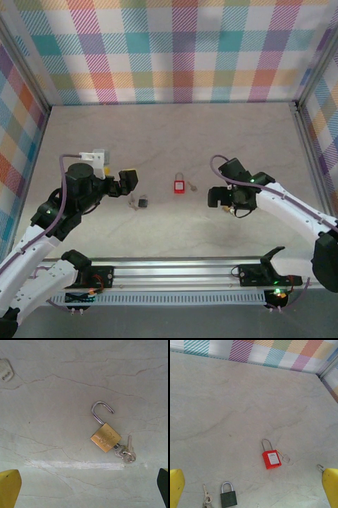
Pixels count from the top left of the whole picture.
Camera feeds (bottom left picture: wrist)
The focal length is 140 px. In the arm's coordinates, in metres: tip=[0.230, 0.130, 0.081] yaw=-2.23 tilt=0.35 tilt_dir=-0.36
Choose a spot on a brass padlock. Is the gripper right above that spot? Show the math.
Brass padlock: pixel (105, 437)
Spot straight below the gripper: (95, 446)
Error right in the picture ≈ 0.011 m
Error up in the picture ≈ 0.014 m
Picture right, in the arm's axes = (cos(yaw), sin(yaw)) = (cos(-2.23), sin(-2.23)) = (-0.612, -0.790)
Picture up, in the arm's axes = (-sin(yaw), cos(yaw)) = (0.790, -0.612)
Move = error right × picture right + error up × picture up = 0.011 × (-0.612, -0.790) + 0.014 × (0.790, -0.612) = (0.004, -0.017) m
Target = tip + move = (0.230, 0.130) + (0.004, -0.017) = (0.234, 0.113) m
Length of the move = √(0.004² + (-0.017)²) = 0.017 m
Lined up (within 0.02 m)? 0.017 < 0.02, so yes
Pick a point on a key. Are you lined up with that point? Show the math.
Key: pixel (120, 450)
Spot straight below the gripper: (95, 446)
Error right in the picture ≈ 0.029 m
Error up in the picture ≈ -0.005 m
Picture right, in the arm's axes = (cos(yaw), sin(yaw)) = (cos(-2.23), sin(-2.23)) = (-0.612, -0.790)
Picture up, in the arm's axes = (-sin(yaw), cos(yaw)) = (0.790, -0.612)
Move = error right × picture right + error up × picture up = 0.029 × (-0.612, -0.790) + (-0.005) × (0.790, -0.612) = (-0.022, -0.020) m
Target = tip + move = (0.230, 0.130) + (-0.022, -0.020) = (0.208, 0.110) m
Length of the move = √((-0.022)² + (-0.020)²) = 0.030 m
Lined up (within 0.02 m)? 0.030 ≥ 0.02, so no
